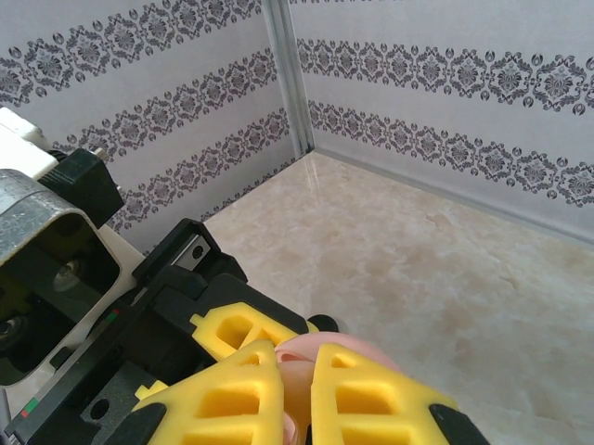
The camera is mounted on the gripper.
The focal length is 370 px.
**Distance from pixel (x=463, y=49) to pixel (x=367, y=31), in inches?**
Somewhere around 7.0in.

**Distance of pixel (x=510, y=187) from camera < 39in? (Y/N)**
Y

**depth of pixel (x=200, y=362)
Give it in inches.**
I'd say 6.1in.

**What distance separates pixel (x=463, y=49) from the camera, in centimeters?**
Approximately 52.1cm.

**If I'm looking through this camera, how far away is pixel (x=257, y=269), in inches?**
Roughly 23.9in from the viewpoint.

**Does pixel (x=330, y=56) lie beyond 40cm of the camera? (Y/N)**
Y

